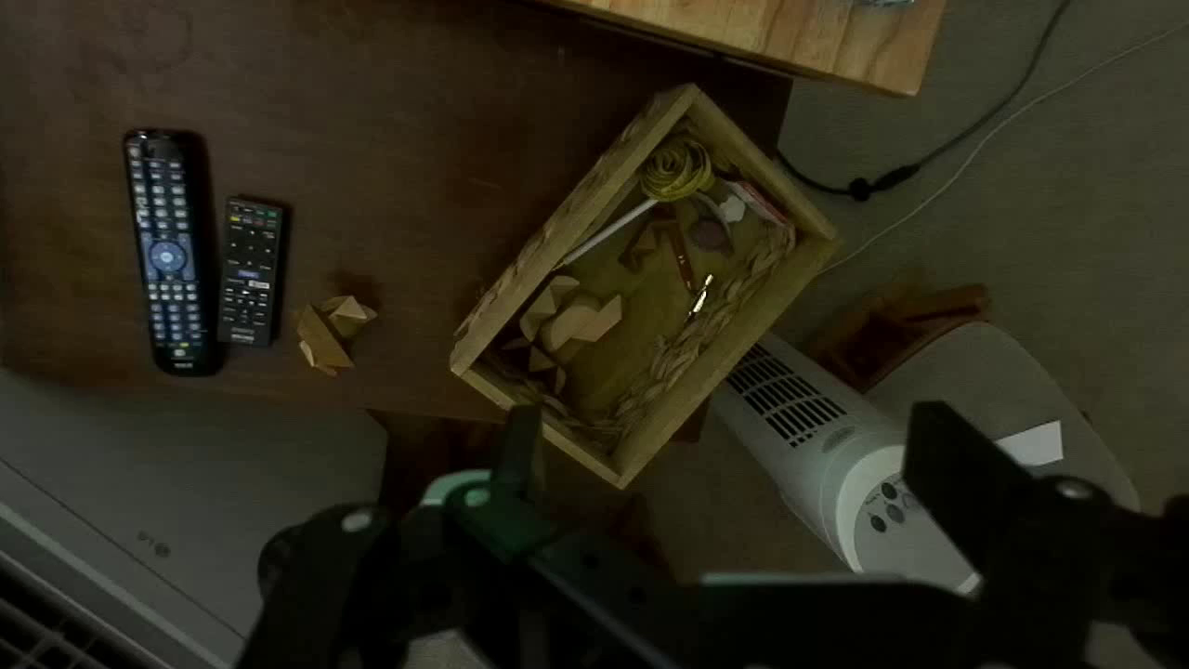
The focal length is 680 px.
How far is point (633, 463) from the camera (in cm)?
60.9
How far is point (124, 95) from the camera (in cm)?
54.7
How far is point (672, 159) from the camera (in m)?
0.61
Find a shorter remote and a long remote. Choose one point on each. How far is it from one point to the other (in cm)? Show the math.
Shorter remote: at (249, 294), depth ≈ 60.2 cm
Long remote: at (163, 151), depth ≈ 55.0 cm
Gap in the image plane ≈ 11.9 cm
Depth gap = 60.2 − 55.0 = 5.2 cm
Straight-line distance = √(gap in the image plane² + depth gap²) = √(11.9² + 5.2²) = 13.0 cm
